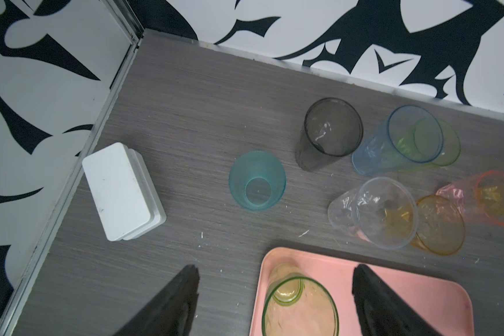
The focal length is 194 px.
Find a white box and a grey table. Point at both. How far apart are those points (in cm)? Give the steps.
White box: pixel (123, 193), depth ≈ 30.8 cm
Grey table: pixel (200, 105), depth ≈ 41.4 cm
Offset across the image ≈ 18.1 cm
Depth offset = 41.4 - 30.8 = 10.6 cm
Distance = √(offset across the image² + depth offset²) = √(18.1² + 10.6²) = 21.0 cm
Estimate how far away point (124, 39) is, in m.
0.471
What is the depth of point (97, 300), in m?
0.318
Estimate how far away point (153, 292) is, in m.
0.327
